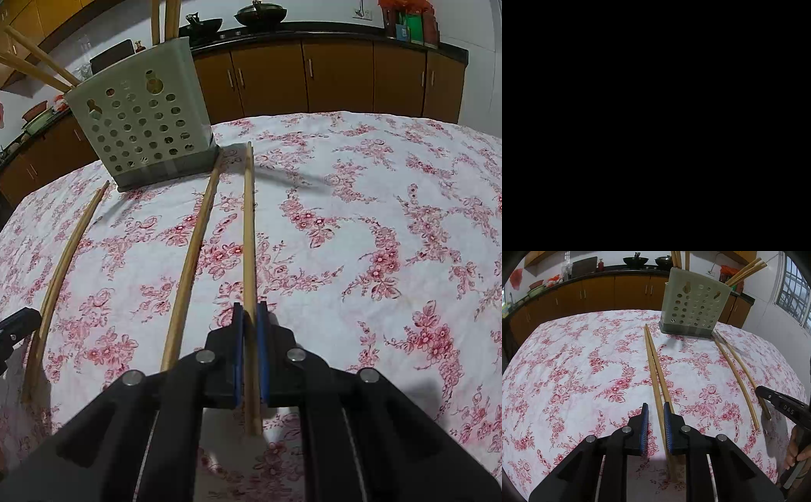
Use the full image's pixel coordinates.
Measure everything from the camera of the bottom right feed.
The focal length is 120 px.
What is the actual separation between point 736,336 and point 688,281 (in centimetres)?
28.4

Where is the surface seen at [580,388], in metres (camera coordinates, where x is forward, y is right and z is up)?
(0.136, -0.101, -0.016)

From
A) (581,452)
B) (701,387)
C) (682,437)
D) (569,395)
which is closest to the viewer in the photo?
(581,452)

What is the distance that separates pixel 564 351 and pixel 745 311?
82.54 inches

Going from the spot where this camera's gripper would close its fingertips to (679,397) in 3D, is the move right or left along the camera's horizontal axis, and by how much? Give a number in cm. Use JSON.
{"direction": "right", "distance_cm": 3.0}

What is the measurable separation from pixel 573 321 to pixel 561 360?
0.175 metres

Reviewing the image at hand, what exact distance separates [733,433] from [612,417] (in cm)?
15.4

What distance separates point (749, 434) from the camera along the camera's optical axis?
0.389ft

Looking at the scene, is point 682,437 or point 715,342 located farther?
point 715,342

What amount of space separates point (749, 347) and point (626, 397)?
0.398 m

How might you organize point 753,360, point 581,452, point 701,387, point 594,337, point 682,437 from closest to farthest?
point 581,452
point 682,437
point 701,387
point 594,337
point 753,360

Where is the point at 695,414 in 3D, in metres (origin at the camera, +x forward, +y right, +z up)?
(0.136, 0.048, -0.047)

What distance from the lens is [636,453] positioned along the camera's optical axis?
6.0 centimetres

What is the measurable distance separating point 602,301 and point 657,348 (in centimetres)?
132.0

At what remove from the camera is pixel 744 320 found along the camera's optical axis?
1.373 metres

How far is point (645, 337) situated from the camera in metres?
0.225

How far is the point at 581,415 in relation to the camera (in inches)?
4.50

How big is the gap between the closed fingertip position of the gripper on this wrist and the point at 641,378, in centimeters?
4.8

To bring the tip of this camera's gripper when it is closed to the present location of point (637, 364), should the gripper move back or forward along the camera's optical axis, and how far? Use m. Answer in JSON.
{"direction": "forward", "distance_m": 0.046}

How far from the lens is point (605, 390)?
5.56 inches

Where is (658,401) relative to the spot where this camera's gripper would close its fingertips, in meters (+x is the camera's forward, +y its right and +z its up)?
(0.010, 0.003, 0.005)

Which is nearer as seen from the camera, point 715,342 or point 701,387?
point 701,387

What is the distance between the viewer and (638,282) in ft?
3.160

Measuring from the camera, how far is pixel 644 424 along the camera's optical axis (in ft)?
0.278

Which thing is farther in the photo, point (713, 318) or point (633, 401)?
point (713, 318)

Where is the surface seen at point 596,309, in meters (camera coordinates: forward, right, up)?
(1.121, -0.701, 0.790)

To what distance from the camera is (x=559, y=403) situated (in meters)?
0.116
